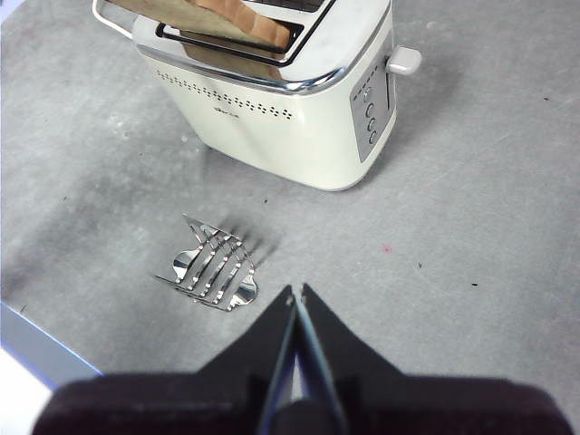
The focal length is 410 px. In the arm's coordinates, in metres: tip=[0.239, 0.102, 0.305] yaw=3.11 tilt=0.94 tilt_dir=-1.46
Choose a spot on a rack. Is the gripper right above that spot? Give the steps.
Rack: pixel (213, 268)
Going straight down, the gripper lands at: (354, 418)
Gap right in the picture ≈ -0.150 m
Gap up in the picture ≈ 0.155 m
Picture right, in the arm's axes = (cos(yaw), sin(yaw)) = (cos(3.11), sin(3.11)) = (-1.000, 0.032)
Picture up, in the arm's axes = (-sin(yaw), cos(yaw)) = (-0.032, -1.000)
Move = gap right · picture right + gap up · picture up = -0.150 · (-1.000, 0.032) + 0.155 · (-0.032, -1.000) = (0.145, -0.160) m
Goal = tip + move = (0.239, 0.102) + (0.145, -0.160) = (0.384, -0.058) m
Distance to move = √(0.145² + (-0.160)²) = 0.216 m
Lined up (within 0.02 m)? 0.216 ≥ 0.02, so no
